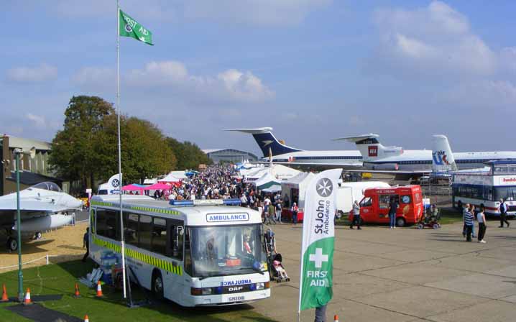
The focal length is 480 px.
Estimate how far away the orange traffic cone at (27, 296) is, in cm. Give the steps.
Opposite edges: (27, 287), (27, 304)
True size ≈ 38.0 cm
Size in the image = 304 - 287 = 17 px
Distance from the camera = focal length · true size / size in the image = 480 · 38.0 / 17 = 1072.9 cm
